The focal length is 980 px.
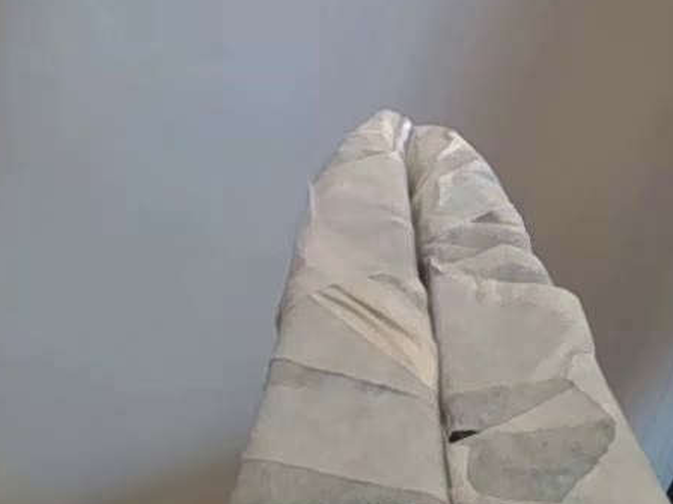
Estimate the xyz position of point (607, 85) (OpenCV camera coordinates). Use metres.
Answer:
(0.099, -0.061, 0.358)

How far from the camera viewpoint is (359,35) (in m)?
0.277

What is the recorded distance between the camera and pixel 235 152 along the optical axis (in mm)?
285

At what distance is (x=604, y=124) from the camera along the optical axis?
0.374 metres

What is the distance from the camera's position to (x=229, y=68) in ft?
0.856

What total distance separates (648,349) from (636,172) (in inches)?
7.25

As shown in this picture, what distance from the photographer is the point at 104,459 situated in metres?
0.365

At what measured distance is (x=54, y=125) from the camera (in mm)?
245

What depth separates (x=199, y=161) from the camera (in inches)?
10.99

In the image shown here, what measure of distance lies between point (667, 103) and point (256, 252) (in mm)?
181

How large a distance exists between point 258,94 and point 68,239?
0.068 meters

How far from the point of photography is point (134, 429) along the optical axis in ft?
1.178

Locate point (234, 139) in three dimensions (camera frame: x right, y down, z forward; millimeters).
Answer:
(-30, -33, 280)

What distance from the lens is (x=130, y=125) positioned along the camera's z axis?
0.845 ft

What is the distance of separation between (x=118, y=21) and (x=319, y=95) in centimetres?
7.1

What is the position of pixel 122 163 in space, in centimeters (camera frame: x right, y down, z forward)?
(-5.9, -2.4, 26.6)
